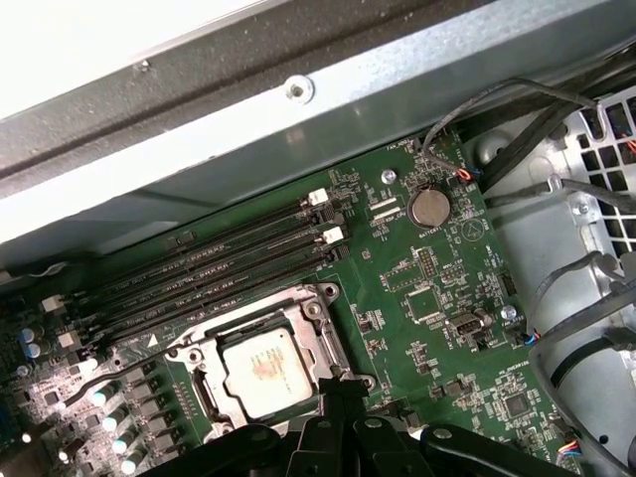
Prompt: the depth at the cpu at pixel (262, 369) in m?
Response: 0.211 m

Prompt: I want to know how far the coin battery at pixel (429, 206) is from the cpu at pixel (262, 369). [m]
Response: 0.125 m

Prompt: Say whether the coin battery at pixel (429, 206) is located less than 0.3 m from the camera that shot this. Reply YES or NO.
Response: YES

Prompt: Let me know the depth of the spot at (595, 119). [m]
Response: 0.199 m

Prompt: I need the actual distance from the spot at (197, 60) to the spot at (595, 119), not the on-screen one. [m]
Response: 0.215 m

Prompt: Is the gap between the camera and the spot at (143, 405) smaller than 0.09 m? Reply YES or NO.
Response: NO

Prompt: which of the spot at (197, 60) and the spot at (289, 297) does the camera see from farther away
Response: the spot at (289, 297)

